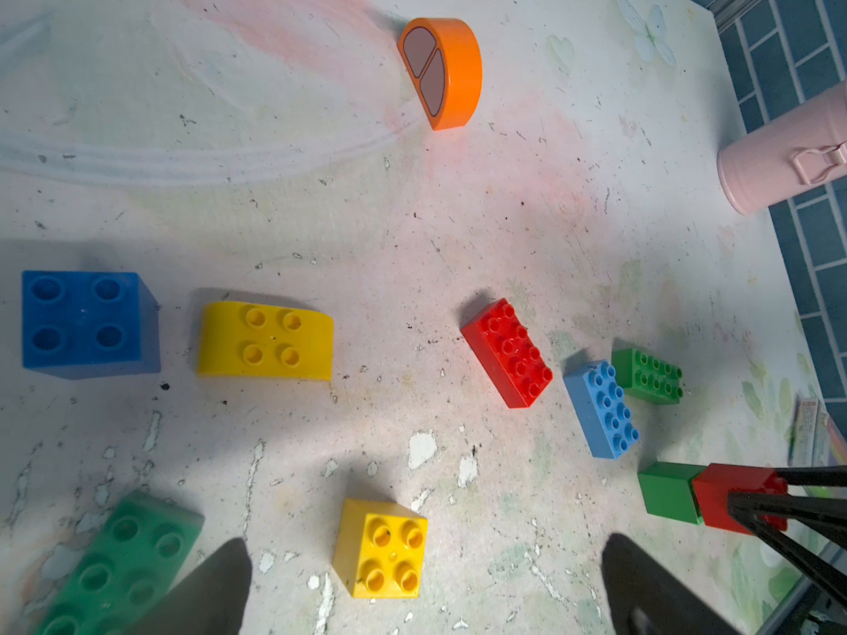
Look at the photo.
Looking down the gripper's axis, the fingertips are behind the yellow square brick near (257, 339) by 8.8 cm.
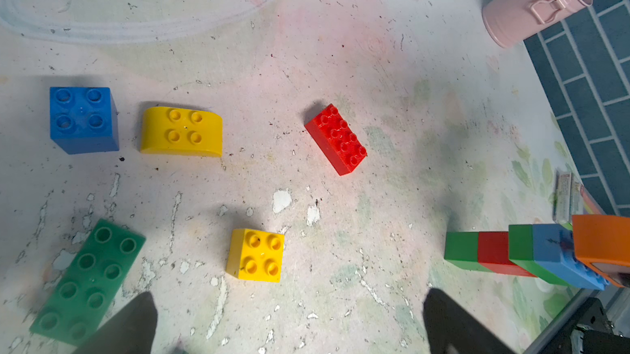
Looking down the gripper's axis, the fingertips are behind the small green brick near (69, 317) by 3.7 cm.
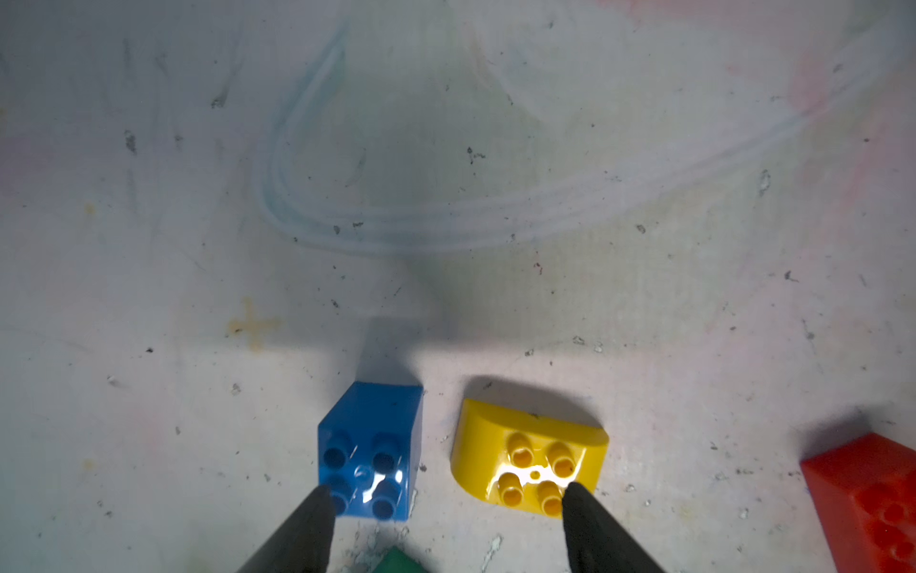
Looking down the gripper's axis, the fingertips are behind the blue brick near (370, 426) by 2.1 cm.
